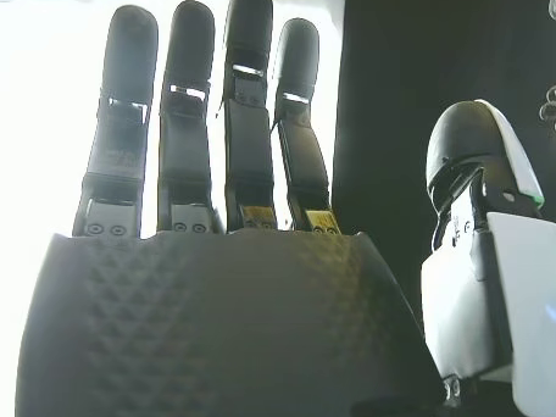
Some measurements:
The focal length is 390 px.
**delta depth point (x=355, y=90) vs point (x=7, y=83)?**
about 26.9 centimeters

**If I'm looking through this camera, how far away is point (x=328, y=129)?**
about 56.6 centimeters

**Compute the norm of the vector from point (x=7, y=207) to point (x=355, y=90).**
about 47.0 centimeters

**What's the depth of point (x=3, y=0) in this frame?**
about 31.8 centimeters

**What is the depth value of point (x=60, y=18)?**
about 34.4 centimeters

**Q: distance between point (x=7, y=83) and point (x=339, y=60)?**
about 40.3 centimeters

